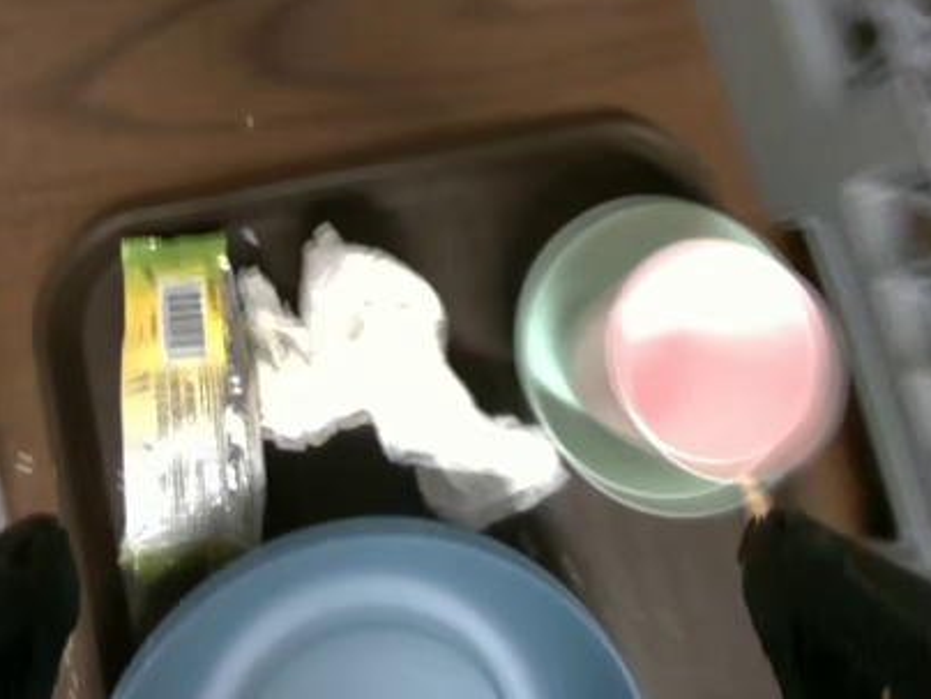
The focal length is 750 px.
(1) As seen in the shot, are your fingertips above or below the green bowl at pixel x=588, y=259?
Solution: Below.
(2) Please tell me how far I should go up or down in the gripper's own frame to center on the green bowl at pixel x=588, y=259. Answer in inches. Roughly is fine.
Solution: 2 inches down.
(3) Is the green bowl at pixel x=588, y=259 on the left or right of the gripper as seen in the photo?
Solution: Right.
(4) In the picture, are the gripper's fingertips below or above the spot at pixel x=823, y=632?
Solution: Above.
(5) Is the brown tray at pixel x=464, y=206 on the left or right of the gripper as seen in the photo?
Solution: Right.
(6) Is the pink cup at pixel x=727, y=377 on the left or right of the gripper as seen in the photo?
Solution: Right.
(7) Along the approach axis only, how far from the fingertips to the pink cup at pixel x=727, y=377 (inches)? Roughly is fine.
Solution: 6 inches.
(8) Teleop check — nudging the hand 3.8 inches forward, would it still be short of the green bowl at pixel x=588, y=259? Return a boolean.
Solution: True
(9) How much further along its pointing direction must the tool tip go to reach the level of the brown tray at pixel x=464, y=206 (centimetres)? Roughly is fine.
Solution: 25 centimetres.
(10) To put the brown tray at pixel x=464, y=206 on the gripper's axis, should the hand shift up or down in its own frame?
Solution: Down.
